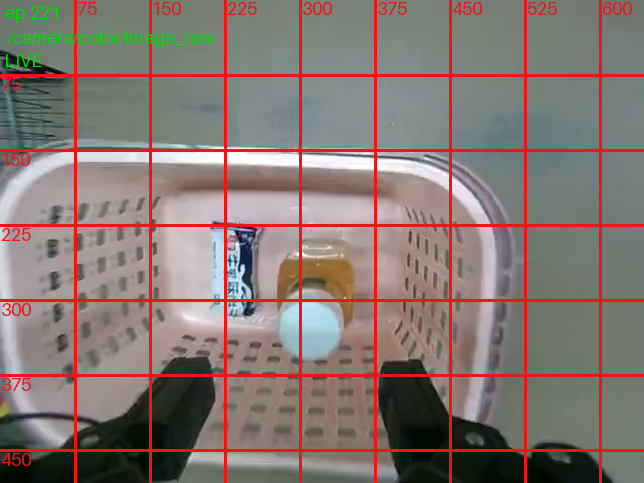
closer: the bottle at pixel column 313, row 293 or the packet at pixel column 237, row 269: The bottle.
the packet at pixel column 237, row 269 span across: 4.0 cm.
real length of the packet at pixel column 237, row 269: 8.9 cm.
